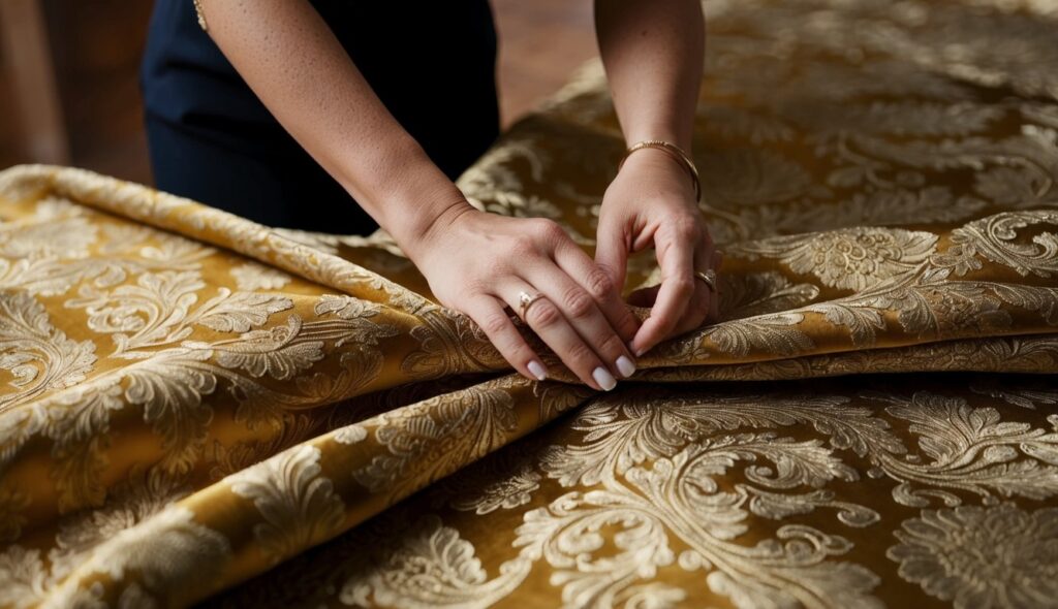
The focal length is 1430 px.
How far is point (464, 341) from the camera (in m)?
0.945
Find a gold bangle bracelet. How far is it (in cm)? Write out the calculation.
Location: (672, 154)
Edges: (632, 143), (701, 178)
Size in the image = sqrt((701 - 632)^2 + (178 - 143)^2) = 77 px
Real size ≈ 5.8 cm
Depth = focal length * real size / size in the image = 1430 * 5.8 / 77 = 107.7 cm
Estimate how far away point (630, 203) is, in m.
1.026
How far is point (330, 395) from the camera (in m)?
0.909
